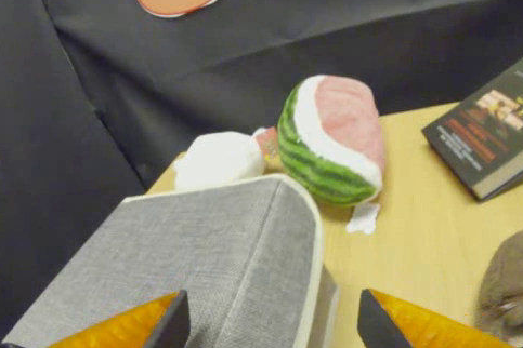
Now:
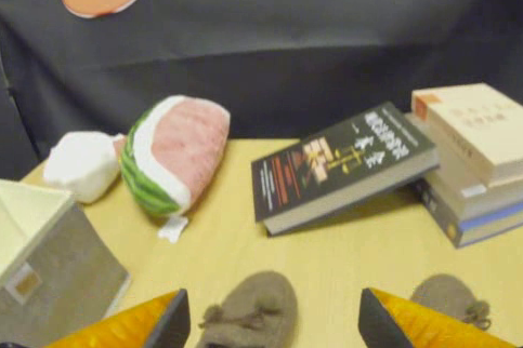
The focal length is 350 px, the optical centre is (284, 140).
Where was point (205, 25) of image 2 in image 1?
[312, 3]
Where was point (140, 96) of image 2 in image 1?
[253, 92]
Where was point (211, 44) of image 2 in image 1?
[328, 21]
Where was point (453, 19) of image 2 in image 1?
out of view
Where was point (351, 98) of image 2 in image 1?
[480, 56]
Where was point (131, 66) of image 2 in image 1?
[238, 60]
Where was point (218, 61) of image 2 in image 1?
[335, 38]
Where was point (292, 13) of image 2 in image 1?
out of view
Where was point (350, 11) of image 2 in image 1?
out of view
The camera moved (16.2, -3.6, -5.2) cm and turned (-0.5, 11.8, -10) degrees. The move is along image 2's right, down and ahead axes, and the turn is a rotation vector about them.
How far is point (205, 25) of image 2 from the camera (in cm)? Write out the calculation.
Match in image 1: (312, 3)
Lens distortion: too large to triangulate
Depth ≈ 73.1 cm
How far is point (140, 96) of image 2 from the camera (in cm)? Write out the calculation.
Match in image 1: (253, 92)
Lens distortion: too large to triangulate
Depth ≈ 83.1 cm
